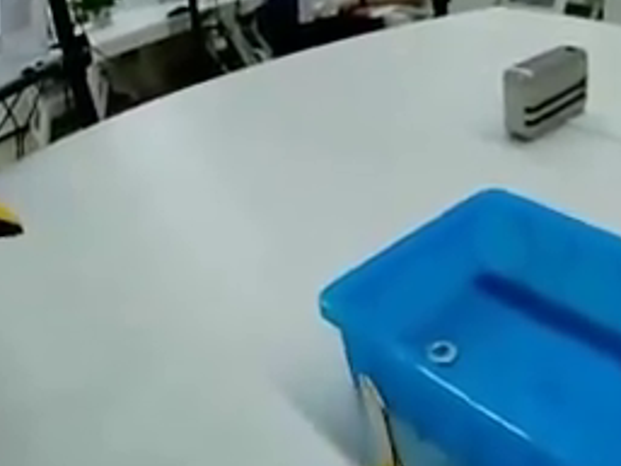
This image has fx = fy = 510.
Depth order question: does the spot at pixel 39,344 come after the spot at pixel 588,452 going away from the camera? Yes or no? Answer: yes
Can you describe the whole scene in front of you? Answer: I see a large white table with a curved edge, with a blue plastic bin at the lower right that has a small ring-shaped object inside it. A small grey box-like object with dark stripes stands further back on the right, and a bit of something yellow and black shows at the left edge. Beyond the table is a cluttered, blurry background.
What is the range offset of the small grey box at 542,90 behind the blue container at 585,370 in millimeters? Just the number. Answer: 193
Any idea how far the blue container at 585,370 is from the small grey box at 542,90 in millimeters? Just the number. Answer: 282
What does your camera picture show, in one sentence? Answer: It shows a white table holding an open blue bin and a small grey object with dark stripes, with a cluttered room behind.
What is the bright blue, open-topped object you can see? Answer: It is a plastic bin.
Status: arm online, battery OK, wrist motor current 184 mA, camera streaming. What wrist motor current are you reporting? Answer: My wrist motor current is 184 mA.
